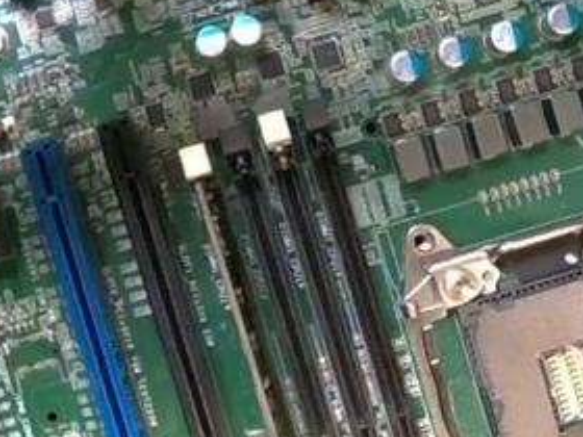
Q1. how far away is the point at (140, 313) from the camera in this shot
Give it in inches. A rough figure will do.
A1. 8in, roughly.

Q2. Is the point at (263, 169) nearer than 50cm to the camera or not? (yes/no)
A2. yes

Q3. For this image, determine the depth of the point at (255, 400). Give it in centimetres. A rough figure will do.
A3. About 22cm from the camera.

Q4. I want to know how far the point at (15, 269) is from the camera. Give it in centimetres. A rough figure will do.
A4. About 21cm from the camera.

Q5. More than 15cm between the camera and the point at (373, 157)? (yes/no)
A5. yes

